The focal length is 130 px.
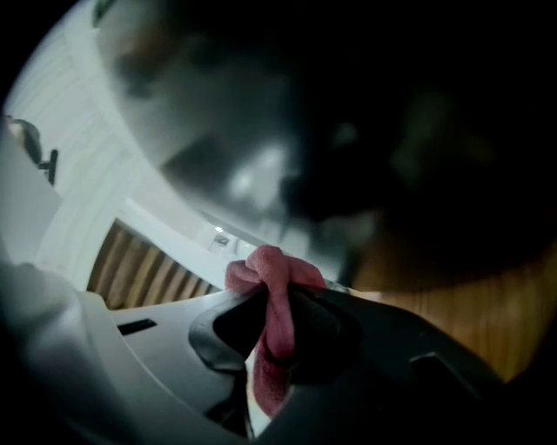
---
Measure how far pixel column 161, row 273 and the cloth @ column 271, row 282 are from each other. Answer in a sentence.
A straight line from pixel column 161, row 273 to the cloth @ column 271, row 282 would be 2.371 metres long.
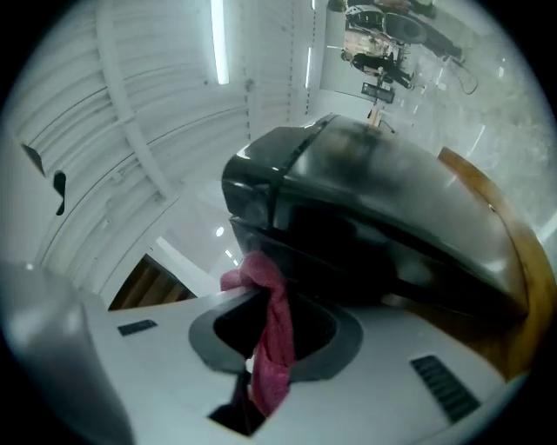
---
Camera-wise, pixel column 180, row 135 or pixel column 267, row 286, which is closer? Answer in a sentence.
Between pixel column 267, row 286 and pixel column 180, row 135, the nearer to the camera turns out to be pixel column 267, row 286.
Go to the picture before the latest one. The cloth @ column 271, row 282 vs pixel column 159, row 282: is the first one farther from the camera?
No.
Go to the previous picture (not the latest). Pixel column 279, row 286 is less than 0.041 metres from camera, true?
No.
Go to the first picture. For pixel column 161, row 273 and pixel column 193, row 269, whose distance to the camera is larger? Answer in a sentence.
Of pixel column 161, row 273 and pixel column 193, row 269, the one with the larger depth is pixel column 161, row 273.
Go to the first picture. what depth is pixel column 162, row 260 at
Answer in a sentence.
Pixel column 162, row 260 has a depth from the camera of 1.574 metres.
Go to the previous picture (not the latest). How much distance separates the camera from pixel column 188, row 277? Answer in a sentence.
The distance between the camera and pixel column 188, row 277 comes out to 1.904 metres.
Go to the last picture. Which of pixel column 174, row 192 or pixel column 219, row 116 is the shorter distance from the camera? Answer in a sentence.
When pixel column 174, row 192 and pixel column 219, row 116 are compared by distance to the camera, the closer is pixel column 174, row 192.
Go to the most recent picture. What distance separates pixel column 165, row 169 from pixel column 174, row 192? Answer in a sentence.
The estimated distance from pixel column 174, row 192 to pixel column 165, row 169 is 0.321 metres.
